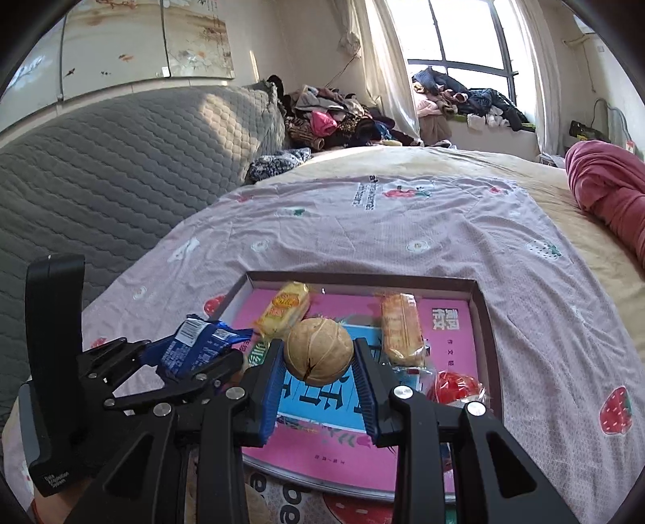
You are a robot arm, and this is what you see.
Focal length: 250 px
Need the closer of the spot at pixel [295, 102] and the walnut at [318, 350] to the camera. The walnut at [318, 350] is closest.
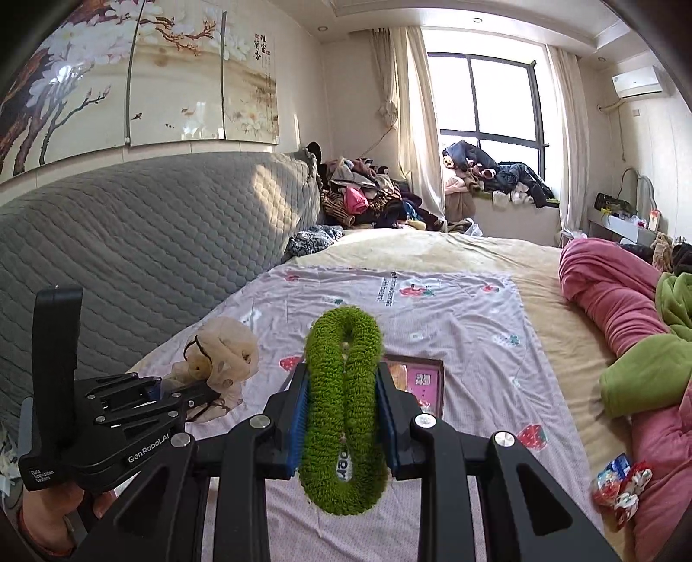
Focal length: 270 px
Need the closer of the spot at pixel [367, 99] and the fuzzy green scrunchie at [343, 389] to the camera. The fuzzy green scrunchie at [343, 389] is closest.
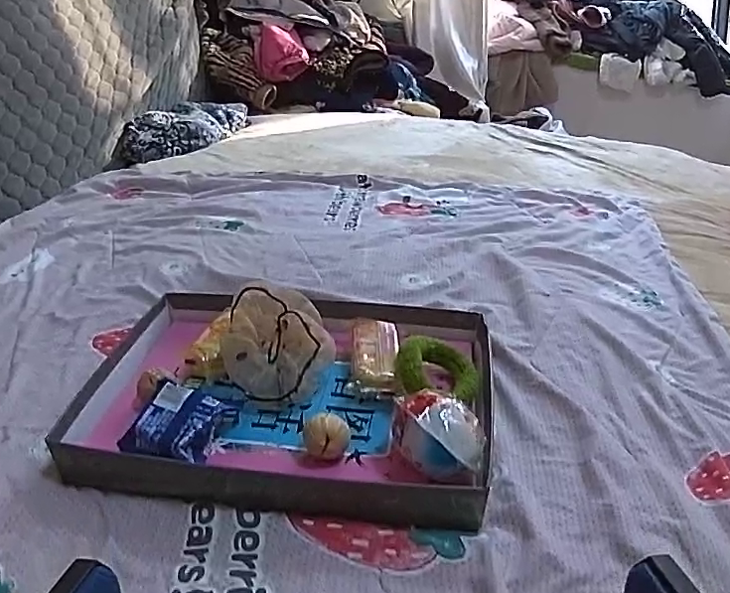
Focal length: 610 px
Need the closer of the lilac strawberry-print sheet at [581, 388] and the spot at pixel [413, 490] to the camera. The spot at pixel [413, 490] is closest.
